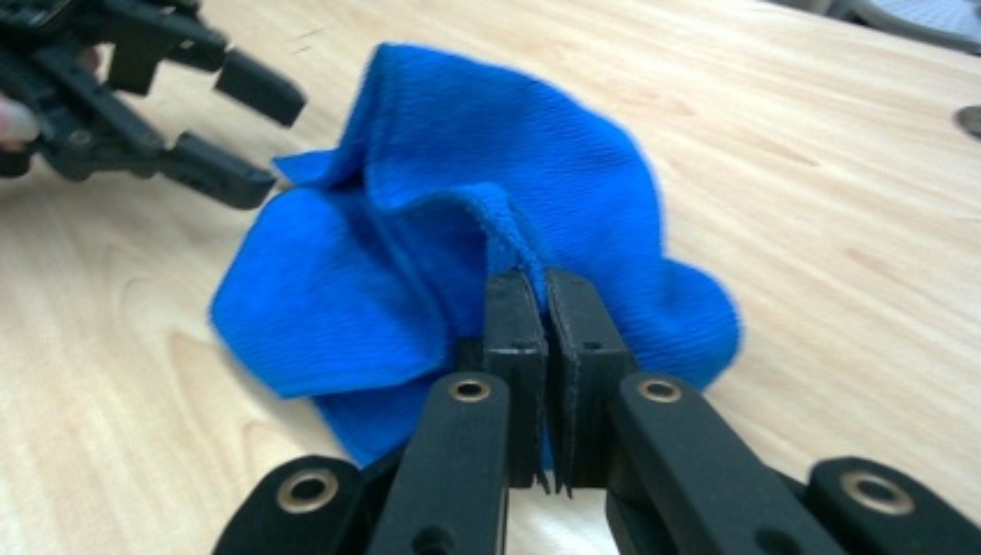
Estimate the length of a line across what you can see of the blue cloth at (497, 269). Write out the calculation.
Real span ~ 14.4 cm
Opposite edges: (343, 441), (621, 131)
Span in pixels = sqrt((621 - 343)**2 + (441 - 131)**2) = 416 px
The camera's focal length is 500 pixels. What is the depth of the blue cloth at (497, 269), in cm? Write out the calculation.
Depth = focal length * real span / span in pixels = 500 * 14.4 / 416 = 17.3 cm
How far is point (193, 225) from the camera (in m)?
0.241
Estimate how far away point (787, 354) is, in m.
0.187
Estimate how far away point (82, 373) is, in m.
0.188
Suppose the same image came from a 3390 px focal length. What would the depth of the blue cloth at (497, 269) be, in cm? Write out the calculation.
Depth = focal length * real span / span in pixels = 3390 * 14.4 / 416 = 117.3 cm
